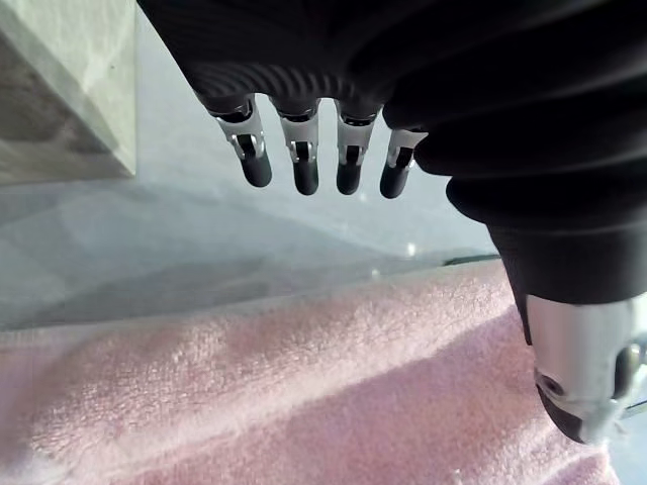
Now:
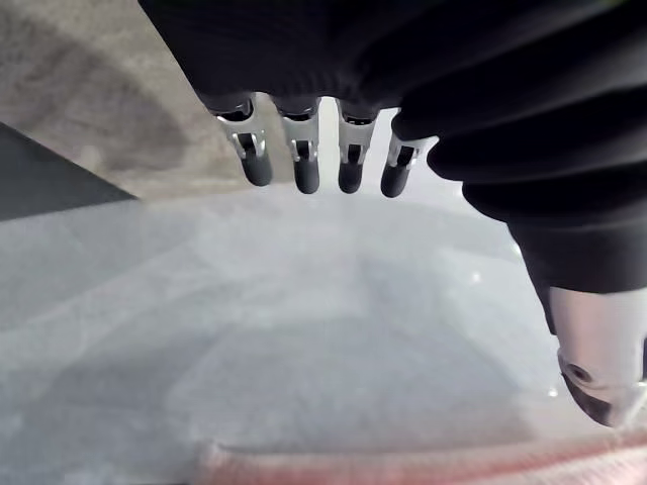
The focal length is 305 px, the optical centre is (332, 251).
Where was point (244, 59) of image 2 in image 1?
on the gripper
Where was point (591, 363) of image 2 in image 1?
on the gripper
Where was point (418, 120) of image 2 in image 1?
on the gripper
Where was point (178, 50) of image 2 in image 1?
on the gripper
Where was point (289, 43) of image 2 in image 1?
on the gripper
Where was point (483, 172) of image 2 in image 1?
on the gripper
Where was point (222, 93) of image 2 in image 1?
on the gripper
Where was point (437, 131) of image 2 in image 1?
on the gripper
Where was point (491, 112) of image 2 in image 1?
on the gripper
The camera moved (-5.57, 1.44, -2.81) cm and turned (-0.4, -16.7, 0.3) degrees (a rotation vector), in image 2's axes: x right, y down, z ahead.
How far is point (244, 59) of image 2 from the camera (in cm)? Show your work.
In image 1: it moves with the camera, so can't triangulate
Estimated depth ~ 6.7 cm
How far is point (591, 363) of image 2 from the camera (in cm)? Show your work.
In image 1: it moves with the camera, so can't triangulate
Estimated depth ~ 8.5 cm
